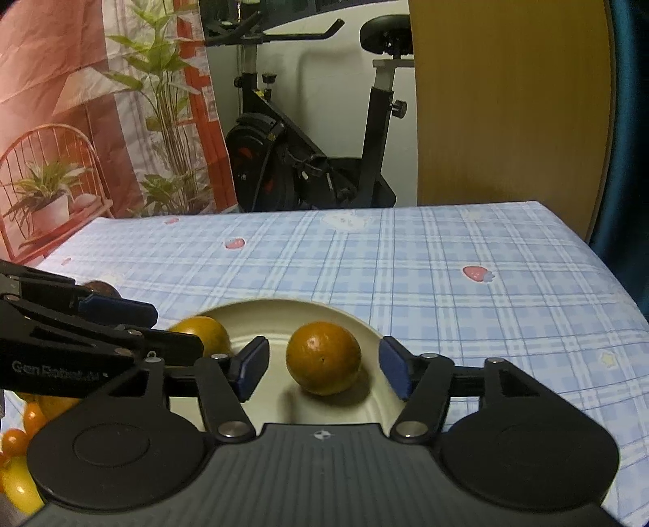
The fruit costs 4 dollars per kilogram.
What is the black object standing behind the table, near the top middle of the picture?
It is an exercise bike.
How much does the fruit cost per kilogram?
The fruit costs 4 dollars per kilogram.
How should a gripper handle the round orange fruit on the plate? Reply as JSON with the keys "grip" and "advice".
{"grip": "gentle", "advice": "Close the fingers evenly around the sides of the fruit and lift it without squeezing hard enough to bruise it."}
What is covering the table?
The table is covered with a light blue and white checked cloth.
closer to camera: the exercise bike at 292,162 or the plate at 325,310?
the plate
